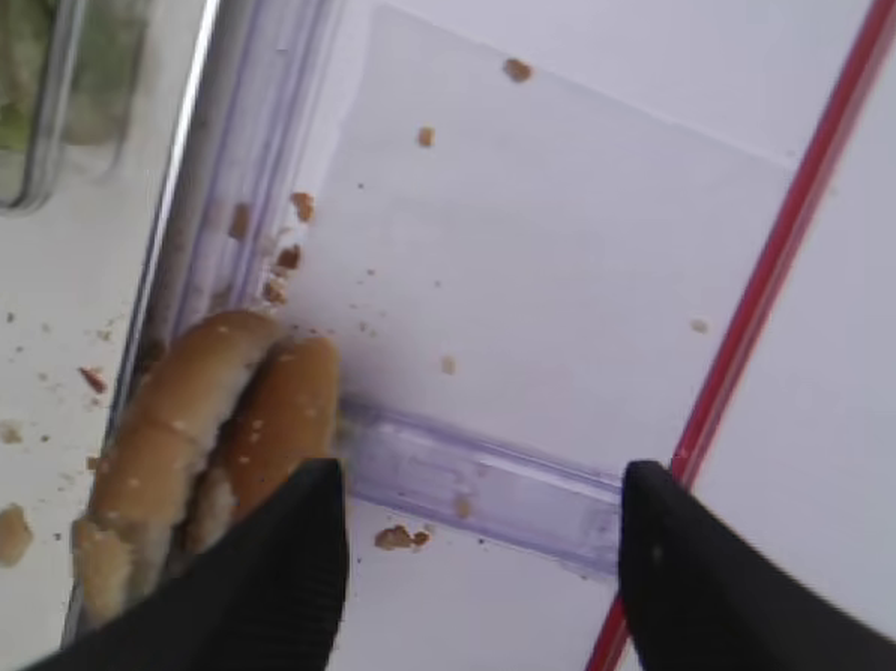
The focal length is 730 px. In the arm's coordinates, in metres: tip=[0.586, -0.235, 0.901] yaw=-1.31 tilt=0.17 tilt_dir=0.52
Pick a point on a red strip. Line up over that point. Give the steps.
Red strip: pixel (695, 451)
Where the gripper would land: (498, 330)
Error right in the picture ≈ 0.068 m
Error up in the picture ≈ -0.042 m
Picture right, in the arm's axes = (cos(yaw), sin(yaw)) = (cos(-1.31), sin(-1.31)) = (0.258, -0.966)
Picture up, in the arm's axes = (-sin(yaw), cos(yaw)) = (0.966, 0.258)
Move = error right × picture right + error up × picture up = 0.068 × (0.258, -0.966) + (-0.042) × (0.966, 0.258) = (-0.023, -0.077) m
Target = tip + move = (0.586, -0.235) + (-0.023, -0.077) = (0.563, -0.312) m
Length of the move = √((-0.023)² + (-0.077)²) = 0.080 m
Lined up before moving (within 0.02 m)? 0.080 ≥ 0.02, so no
